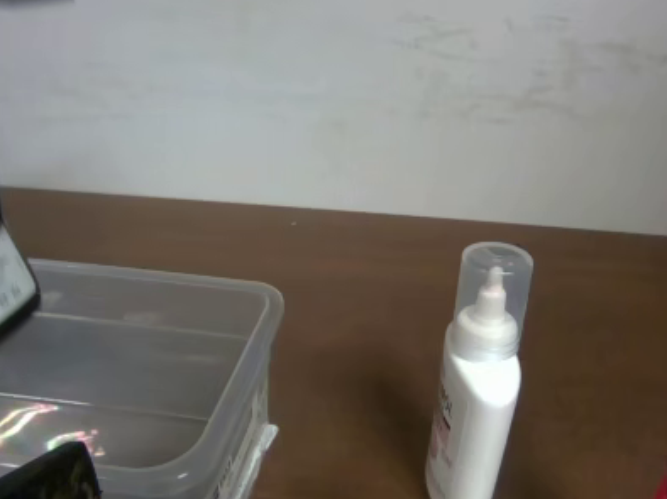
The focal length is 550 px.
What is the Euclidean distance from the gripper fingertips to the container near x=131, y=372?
Close to 26.7 cm.
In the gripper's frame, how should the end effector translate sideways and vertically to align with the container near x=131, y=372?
It's 13.7 cm left and 11.8 cm down in the gripper's frame.
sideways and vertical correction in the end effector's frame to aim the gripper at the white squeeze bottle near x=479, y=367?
It's 5.0 cm right and 6.5 cm down.
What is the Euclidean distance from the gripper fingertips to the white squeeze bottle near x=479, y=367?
Close to 15.1 cm.
